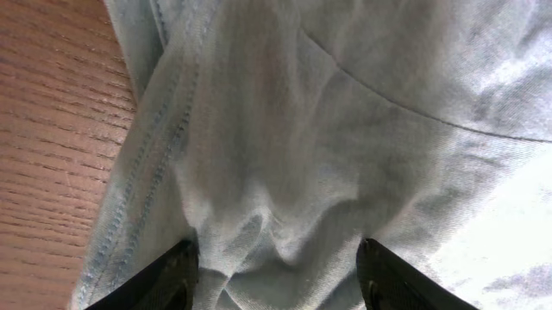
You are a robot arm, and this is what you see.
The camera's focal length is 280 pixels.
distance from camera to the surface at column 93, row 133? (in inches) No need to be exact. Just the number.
3

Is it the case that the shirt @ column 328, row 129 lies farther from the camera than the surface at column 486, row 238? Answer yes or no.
no

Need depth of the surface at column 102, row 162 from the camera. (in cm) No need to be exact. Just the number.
9

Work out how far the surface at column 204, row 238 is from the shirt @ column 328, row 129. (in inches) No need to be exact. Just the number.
2

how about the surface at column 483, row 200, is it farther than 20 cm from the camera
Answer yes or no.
no

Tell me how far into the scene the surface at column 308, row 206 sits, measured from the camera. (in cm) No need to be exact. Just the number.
10

